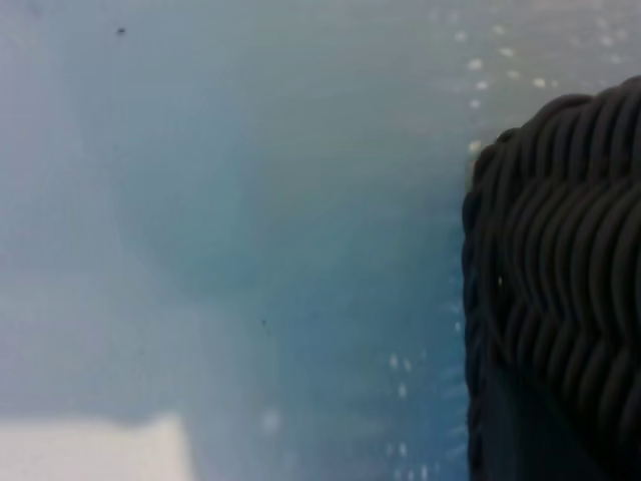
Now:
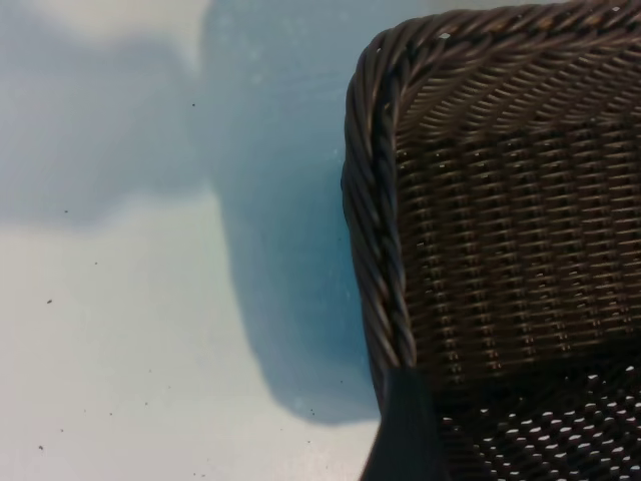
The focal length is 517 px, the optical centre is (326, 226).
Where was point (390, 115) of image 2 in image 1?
moved
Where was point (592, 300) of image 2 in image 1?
out of view
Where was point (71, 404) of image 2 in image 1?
out of view
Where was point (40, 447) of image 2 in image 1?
out of view
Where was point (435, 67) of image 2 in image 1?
moved
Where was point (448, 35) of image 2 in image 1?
moved
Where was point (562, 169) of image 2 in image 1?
out of view
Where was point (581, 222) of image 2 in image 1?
out of view
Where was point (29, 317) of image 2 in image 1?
out of view
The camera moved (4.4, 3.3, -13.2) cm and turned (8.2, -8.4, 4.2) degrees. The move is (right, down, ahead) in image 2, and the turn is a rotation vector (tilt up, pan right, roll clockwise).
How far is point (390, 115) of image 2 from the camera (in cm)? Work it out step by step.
Same point in image 1: it moved, so can't triangulate
Estimated depth ~ 11.0 cm
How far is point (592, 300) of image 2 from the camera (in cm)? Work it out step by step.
Same point in image 1: out of view, so can't triangulate
Estimated depth ~ 17.0 cm
